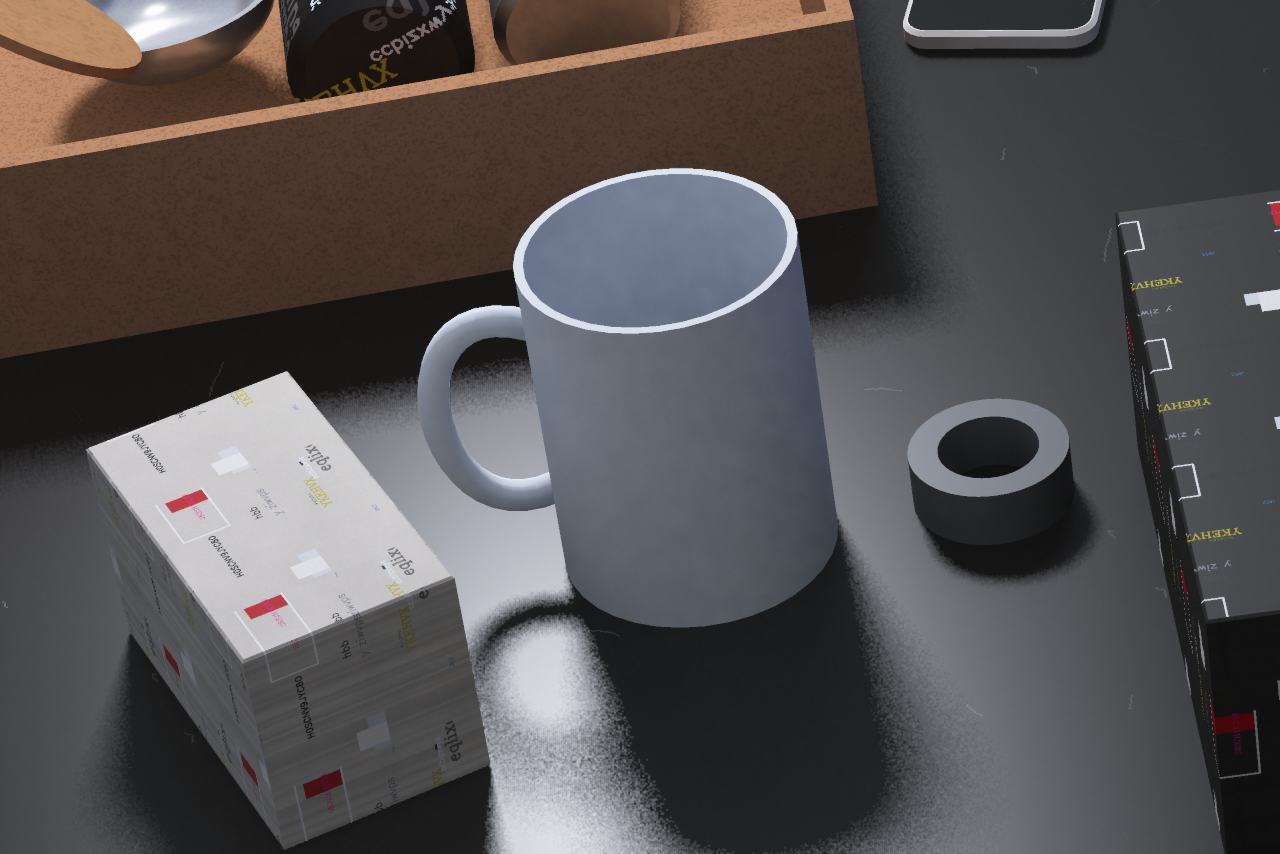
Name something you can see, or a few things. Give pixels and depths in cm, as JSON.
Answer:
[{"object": "bowl", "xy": [185, 34], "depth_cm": 197.4}, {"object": "box", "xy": [290, 608], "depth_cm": 160.2}]

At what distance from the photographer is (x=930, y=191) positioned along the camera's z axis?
1.863 m

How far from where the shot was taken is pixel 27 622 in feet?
5.692

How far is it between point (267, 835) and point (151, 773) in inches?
2.02

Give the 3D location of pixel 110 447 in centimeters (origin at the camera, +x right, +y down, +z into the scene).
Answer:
(-16.2, 0.6, 167.9)

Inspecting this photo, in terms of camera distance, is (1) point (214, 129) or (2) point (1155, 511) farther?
(1) point (214, 129)

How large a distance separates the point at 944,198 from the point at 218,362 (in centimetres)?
25.2

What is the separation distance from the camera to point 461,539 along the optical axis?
5.708 feet

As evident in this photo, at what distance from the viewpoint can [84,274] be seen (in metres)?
1.840

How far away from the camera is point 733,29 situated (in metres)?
1.821

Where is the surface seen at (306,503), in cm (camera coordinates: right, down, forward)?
(-10.0, 2.3, 164.2)

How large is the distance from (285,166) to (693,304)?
0.179 metres

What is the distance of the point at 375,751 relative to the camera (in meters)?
1.624

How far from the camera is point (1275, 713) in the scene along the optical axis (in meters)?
1.532

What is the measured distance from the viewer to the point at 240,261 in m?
1.844

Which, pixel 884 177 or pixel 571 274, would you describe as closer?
pixel 571 274

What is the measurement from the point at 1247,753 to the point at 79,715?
0.377 m
